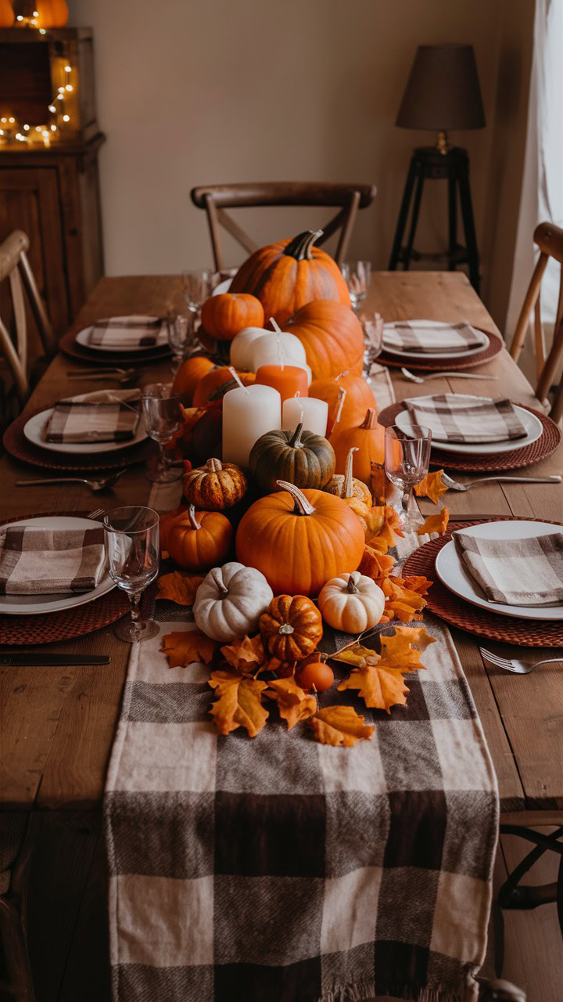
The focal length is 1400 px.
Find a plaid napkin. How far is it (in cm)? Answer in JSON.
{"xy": [466, 418], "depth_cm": 251.4}
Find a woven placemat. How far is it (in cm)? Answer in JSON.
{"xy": [496, 459], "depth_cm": 241.4}
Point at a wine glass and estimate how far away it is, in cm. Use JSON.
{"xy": [132, 564], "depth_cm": 189.3}
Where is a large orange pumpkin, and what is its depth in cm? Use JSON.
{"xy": [299, 539], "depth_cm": 191.0}
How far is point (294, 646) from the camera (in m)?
1.821
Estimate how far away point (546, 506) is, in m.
2.269
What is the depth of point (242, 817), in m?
1.686
